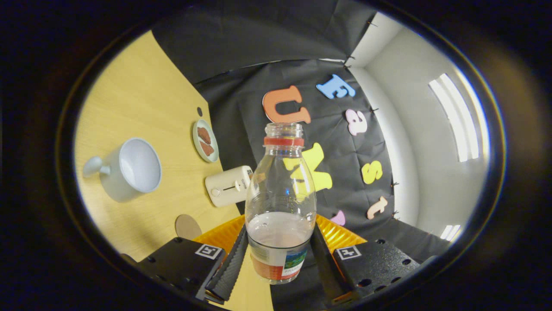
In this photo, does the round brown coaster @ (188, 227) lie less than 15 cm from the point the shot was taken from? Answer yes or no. No
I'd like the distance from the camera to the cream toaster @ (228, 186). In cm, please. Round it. 46 cm.
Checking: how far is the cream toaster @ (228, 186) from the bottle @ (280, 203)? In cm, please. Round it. Estimated: 41 cm.
